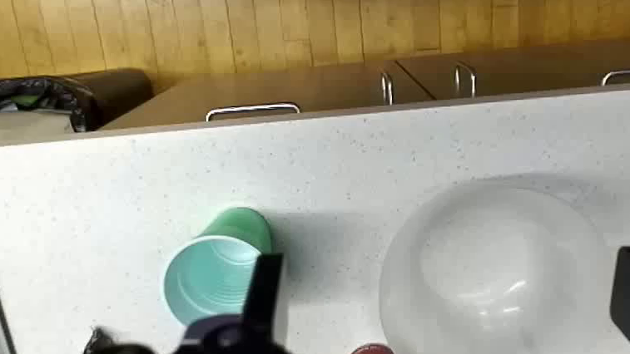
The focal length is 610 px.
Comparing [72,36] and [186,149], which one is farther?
[72,36]

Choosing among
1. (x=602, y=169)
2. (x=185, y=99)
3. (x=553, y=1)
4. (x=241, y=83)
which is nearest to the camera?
(x=602, y=169)

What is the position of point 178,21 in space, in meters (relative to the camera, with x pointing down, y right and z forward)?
(-0.343, -0.300, 1.370)

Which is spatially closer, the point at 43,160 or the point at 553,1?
the point at 43,160

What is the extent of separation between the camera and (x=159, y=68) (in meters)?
1.40

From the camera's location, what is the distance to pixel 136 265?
23.47 inches

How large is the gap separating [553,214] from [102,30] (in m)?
1.16

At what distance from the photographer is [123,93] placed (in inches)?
46.12

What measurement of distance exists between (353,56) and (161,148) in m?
0.89

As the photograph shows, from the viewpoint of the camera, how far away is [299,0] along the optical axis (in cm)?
135.4

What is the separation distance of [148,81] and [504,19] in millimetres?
809

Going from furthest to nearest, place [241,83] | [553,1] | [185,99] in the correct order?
[553,1], [241,83], [185,99]

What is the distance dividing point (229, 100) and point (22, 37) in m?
0.69

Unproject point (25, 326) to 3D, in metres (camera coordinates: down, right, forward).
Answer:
(0.151, -0.292, 0.617)

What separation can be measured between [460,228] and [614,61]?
2.020 feet

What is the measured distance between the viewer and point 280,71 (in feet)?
4.33

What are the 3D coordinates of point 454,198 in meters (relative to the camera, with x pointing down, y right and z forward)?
(0.019, 0.124, 0.534)

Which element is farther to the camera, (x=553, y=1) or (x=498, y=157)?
(x=553, y=1)

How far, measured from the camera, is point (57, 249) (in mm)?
593

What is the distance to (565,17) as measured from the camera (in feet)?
4.44

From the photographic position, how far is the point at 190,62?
1.40 m

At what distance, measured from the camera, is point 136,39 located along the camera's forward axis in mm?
1383

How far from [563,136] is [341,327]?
0.28 meters
